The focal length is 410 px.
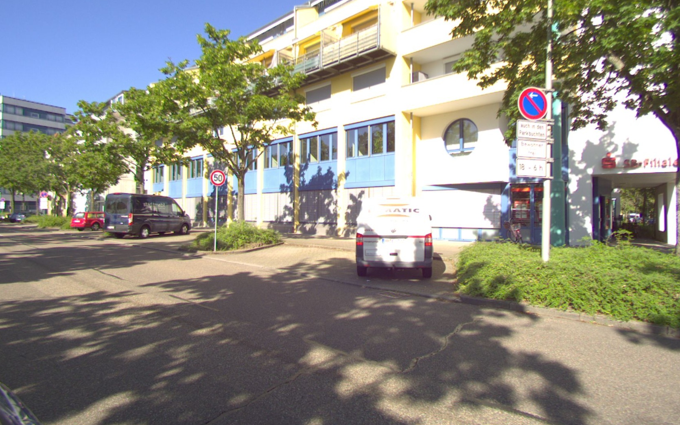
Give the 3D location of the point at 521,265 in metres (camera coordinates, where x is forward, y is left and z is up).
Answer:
(7.53, -3.33, -0.94)

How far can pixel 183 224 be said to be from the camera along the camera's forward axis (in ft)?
84.9

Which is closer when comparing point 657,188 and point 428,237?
point 428,237

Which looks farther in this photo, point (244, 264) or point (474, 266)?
point (244, 264)

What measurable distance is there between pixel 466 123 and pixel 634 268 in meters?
14.1

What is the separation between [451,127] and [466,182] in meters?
2.90

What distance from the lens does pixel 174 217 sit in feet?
81.4

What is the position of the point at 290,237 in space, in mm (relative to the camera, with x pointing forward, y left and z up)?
(21871, 2674, -1301)

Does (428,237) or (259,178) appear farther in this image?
(259,178)

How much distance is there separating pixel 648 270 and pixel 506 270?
210cm

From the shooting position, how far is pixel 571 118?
17725 millimetres

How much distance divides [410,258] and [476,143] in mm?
11954

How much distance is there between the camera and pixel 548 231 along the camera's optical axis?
59.9 ft

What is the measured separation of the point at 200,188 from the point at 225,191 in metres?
4.14

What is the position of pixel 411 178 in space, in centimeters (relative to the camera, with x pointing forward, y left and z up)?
(2028, -354, 164)

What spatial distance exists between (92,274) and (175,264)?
2306mm

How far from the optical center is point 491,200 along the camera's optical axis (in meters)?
19.4

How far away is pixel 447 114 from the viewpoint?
20.2m

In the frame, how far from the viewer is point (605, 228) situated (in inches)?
796

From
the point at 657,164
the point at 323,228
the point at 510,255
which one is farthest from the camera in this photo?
the point at 323,228

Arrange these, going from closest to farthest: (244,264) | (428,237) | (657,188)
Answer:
(428,237) → (244,264) → (657,188)

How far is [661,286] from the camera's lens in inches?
230

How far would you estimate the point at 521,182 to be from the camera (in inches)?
740
